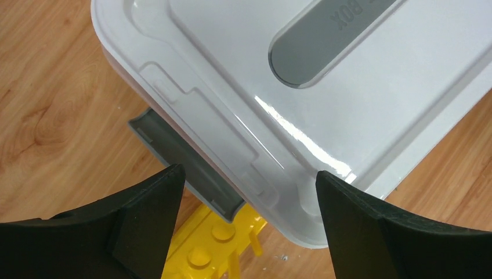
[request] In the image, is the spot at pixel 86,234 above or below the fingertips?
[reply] Below.
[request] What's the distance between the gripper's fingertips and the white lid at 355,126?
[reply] Roughly 0.074 metres.
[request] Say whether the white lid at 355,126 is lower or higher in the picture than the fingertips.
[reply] Higher.
